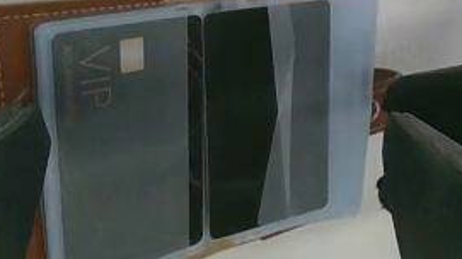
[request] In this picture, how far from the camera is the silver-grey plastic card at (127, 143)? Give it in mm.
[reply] 221 millimetres
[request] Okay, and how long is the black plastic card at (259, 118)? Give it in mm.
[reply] 86 millimetres
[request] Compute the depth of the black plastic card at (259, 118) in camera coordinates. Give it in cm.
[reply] 25.0 centimetres
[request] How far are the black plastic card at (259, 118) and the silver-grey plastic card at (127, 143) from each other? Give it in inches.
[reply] 2.1 inches
